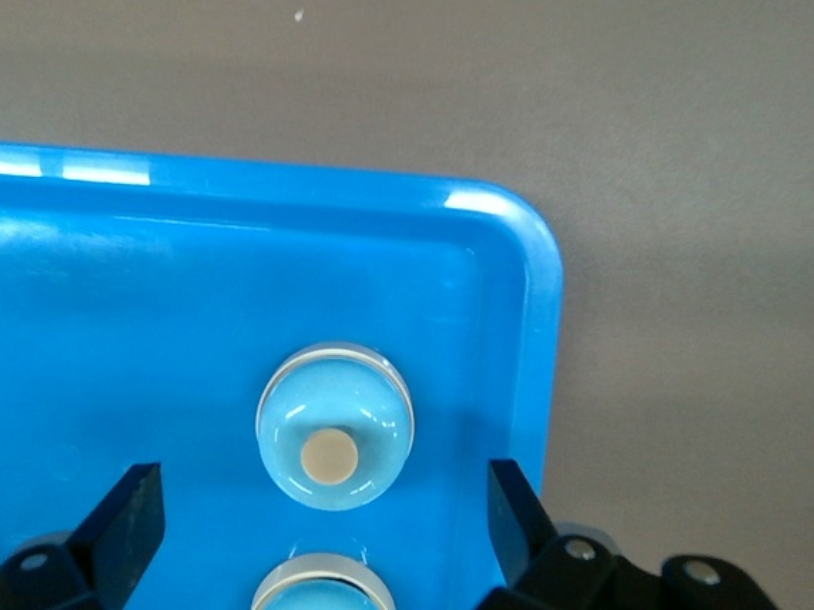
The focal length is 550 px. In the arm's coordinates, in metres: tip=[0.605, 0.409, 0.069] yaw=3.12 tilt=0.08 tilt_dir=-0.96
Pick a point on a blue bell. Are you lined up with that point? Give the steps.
Blue bell: at (335, 446)
Going straight down, the gripper lands at: (333, 436)
Error right in the picture ≈ 0.000 m
Error up in the picture ≈ -0.004 m
Picture right, in the arm's axes = (cos(yaw), sin(yaw)) = (cos(3.12), sin(3.12)) = (-1.000, 0.022)
Picture up, in the arm's axes = (-sin(yaw), cos(yaw)) = (-0.022, -1.000)
Move = error right × picture right + error up × picture up = 0.000 × (-1.000, 0.022) + (-0.004) × (-0.022, -1.000) = (0.000, 0.004) m
Goal = tip + move = (0.605, 0.409) + (0.000, 0.004) = (0.605, 0.413) m
Length of the move = √(0.000² + 0.004²) = 0.004 m
Lined up (within 0.02 m)? 0.004 < 0.02, so yes
